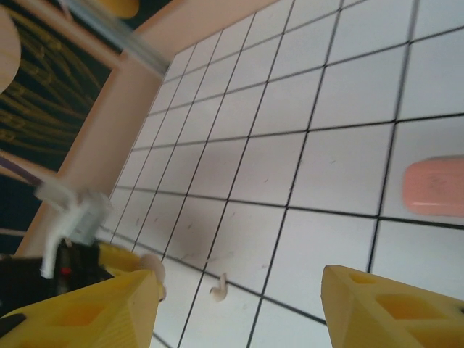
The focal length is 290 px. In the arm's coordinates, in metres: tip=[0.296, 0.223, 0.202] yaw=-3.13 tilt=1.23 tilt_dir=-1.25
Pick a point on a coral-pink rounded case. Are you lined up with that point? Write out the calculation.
Coral-pink rounded case: pixel (433, 185)
Where the gripper would land if lowered straight down: (404, 342)
Gap right in the picture ≈ 0.061 m
Gap up in the picture ≈ 0.095 m
Picture right, in the arm's axes = (cos(yaw), sin(yaw)) = (cos(-3.13), sin(-3.13)) = (-1.000, -0.012)
Picture up, in the arm's axes = (-sin(yaw), cos(yaw)) = (0.012, -1.000)
Move = gap right × picture right + gap up × picture up = 0.061 × (-1.000, -0.012) + 0.095 × (0.012, -1.000) = (-0.060, -0.096) m
Goal = tip + move = (0.296, 0.223) + (-0.060, -0.096) = (0.236, 0.127) m
Distance to move = √((-0.060)² + (-0.096)²) = 0.113 m
Lined up (within 0.02 m)? 0.113 ≥ 0.02, so no
